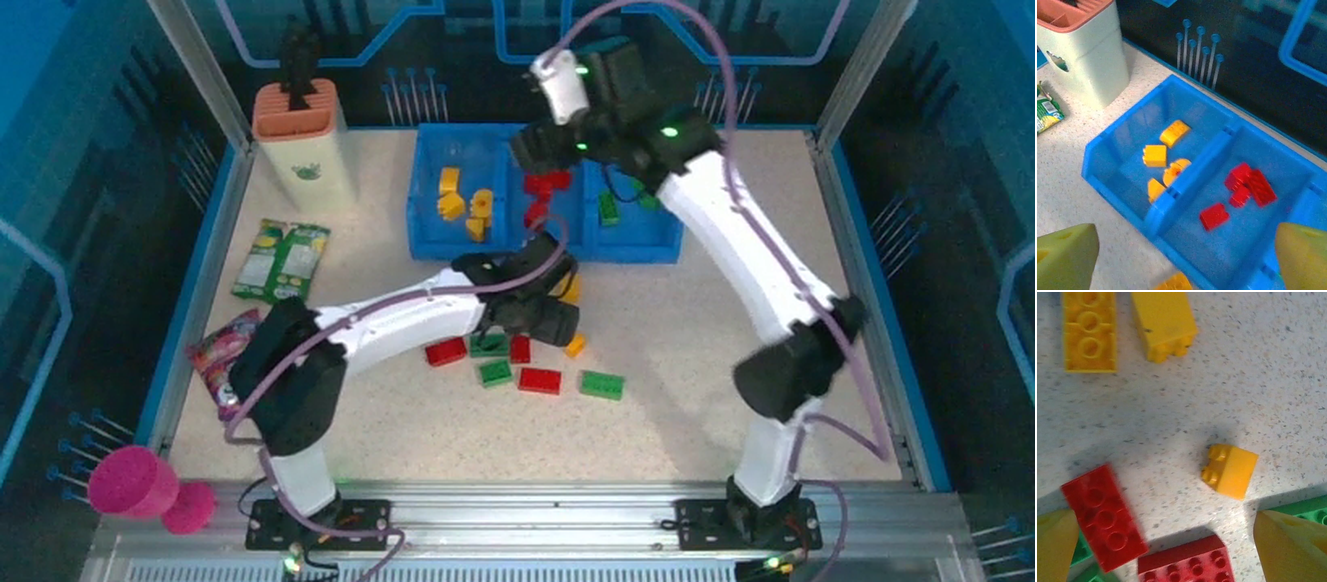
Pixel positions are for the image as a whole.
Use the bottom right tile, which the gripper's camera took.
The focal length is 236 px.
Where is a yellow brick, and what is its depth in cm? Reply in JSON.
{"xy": [1231, 470], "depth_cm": 14.8}
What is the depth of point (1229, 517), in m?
0.180
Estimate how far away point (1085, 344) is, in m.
0.146
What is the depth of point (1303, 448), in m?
0.185
